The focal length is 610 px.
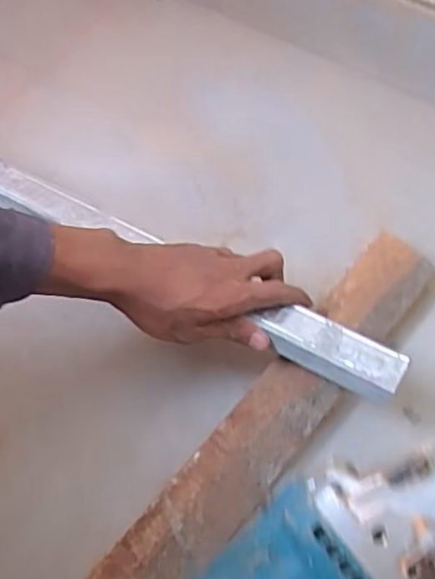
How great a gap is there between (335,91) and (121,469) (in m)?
0.415

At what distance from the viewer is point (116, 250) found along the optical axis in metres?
0.393

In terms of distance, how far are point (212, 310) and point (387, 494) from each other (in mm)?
183

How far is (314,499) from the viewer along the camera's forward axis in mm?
262

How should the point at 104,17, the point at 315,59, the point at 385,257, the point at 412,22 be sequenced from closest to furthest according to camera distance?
the point at 385,257 → the point at 412,22 → the point at 315,59 → the point at 104,17

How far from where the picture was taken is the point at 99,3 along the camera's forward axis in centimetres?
71.9

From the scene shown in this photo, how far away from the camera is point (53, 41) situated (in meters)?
0.702

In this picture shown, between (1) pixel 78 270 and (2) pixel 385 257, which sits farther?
(2) pixel 385 257

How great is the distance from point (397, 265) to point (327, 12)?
28.0 centimetres

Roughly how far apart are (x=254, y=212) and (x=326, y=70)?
182mm

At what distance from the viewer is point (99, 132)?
628 mm

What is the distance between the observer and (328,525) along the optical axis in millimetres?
256

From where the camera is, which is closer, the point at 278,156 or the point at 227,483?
the point at 227,483

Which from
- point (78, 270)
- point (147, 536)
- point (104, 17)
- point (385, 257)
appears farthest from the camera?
point (104, 17)

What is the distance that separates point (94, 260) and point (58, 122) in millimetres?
312

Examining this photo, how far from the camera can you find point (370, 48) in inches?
23.94

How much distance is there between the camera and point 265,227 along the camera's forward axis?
56.7 centimetres

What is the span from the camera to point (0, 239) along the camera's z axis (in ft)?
1.103

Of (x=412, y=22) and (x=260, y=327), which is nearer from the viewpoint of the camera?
(x=260, y=327)

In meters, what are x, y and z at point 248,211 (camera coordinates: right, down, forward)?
(0.029, -0.073, 0.573)

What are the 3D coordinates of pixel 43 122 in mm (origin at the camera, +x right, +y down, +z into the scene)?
(-179, -172, 628)

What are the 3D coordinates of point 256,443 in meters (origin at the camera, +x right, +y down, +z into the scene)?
(0.028, 0.111, 0.440)

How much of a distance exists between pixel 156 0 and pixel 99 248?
1.486 feet
